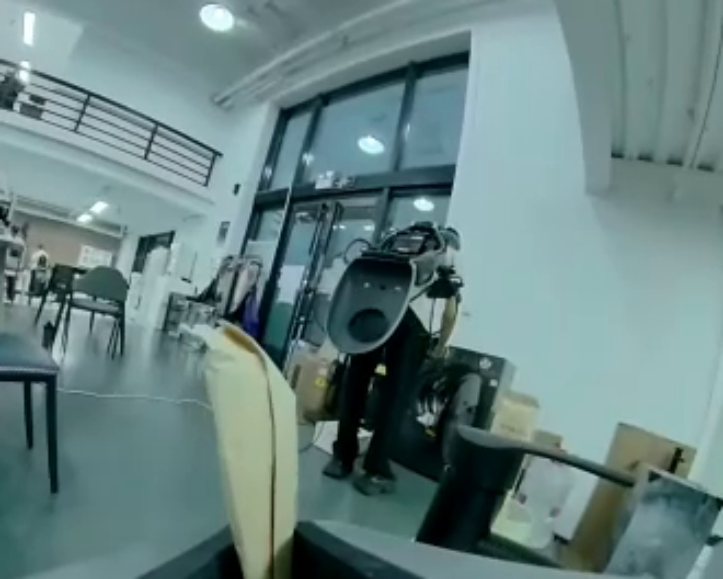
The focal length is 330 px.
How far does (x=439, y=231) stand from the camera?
1600 mm

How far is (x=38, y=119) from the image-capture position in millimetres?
3275

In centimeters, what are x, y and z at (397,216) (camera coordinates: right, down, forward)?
(42.0, -83.9, 395.2)

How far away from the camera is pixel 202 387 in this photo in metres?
2.30

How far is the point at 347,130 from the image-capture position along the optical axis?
15.580 ft

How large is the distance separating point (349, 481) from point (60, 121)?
6088 mm

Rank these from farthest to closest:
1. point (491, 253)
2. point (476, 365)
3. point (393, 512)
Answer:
point (491, 253)
point (476, 365)
point (393, 512)

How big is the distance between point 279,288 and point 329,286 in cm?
89.5

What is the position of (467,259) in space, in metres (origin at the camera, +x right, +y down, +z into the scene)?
(0.923, -0.267, 3.003)

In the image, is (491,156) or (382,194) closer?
(491,156)

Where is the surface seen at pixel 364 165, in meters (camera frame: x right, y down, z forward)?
(0.080, -1.598, 4.376)

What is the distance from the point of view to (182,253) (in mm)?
5330

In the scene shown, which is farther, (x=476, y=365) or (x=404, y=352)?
(x=476, y=365)

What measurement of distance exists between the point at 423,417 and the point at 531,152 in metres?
2.46

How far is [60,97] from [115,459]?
586.0cm

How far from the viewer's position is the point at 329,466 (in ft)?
5.03

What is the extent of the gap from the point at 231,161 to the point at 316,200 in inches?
86.05

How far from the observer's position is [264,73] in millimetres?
4929

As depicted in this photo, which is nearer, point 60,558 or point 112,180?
point 60,558

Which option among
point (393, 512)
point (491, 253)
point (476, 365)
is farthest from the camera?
point (491, 253)

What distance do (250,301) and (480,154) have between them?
3.20m

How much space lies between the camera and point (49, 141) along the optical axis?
10.919 ft

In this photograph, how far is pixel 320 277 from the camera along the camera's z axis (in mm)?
4236
